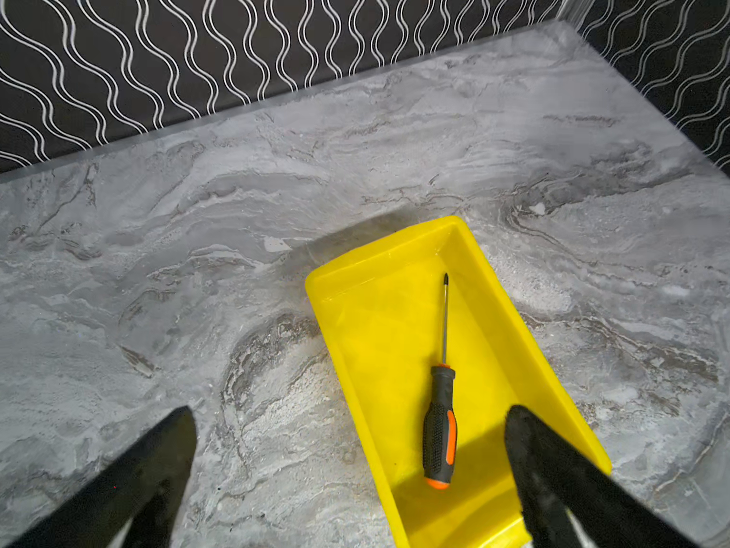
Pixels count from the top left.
### How far does the hand need to go straight ahead to be even with the screwdriver? No need to be exact. Tell me briefly.
Roughly 14 centimetres.

### Work out how far left or right the screwdriver is from the claw. No need to be exact. Tell me briefly.
8 centimetres to the right.

